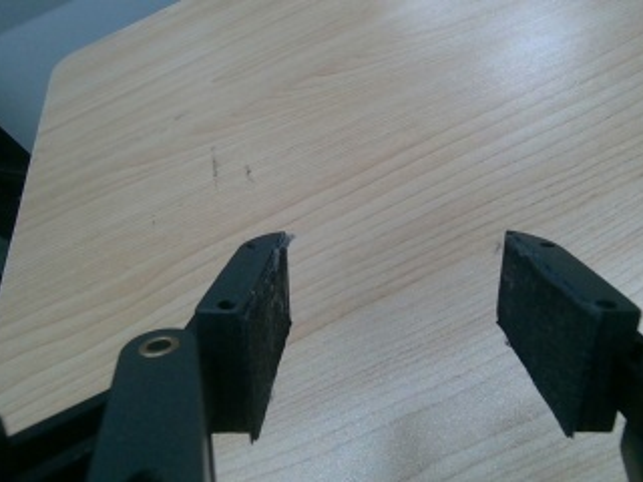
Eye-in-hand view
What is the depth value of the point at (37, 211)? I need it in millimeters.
~313 millimeters.

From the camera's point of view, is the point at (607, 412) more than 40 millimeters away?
Yep.

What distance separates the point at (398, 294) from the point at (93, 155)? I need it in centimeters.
~26.4 centimeters.

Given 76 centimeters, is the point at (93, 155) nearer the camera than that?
Yep.

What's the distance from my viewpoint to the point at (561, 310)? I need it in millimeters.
~76 millimeters.

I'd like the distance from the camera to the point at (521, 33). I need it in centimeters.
~25.3 centimeters.

